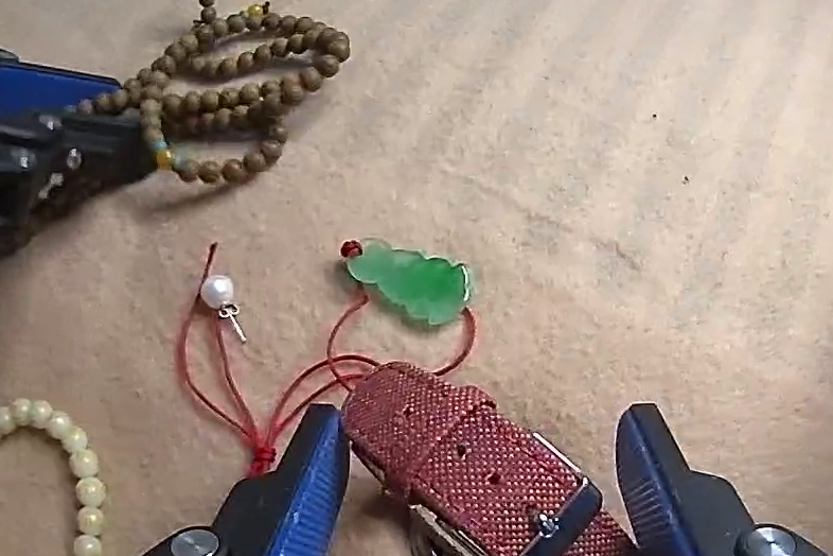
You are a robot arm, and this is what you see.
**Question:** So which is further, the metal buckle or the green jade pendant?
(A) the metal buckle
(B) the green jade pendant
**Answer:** (B)

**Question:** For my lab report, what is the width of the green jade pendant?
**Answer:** 16 millimeters

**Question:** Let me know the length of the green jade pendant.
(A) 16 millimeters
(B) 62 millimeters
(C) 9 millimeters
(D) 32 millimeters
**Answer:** (D)

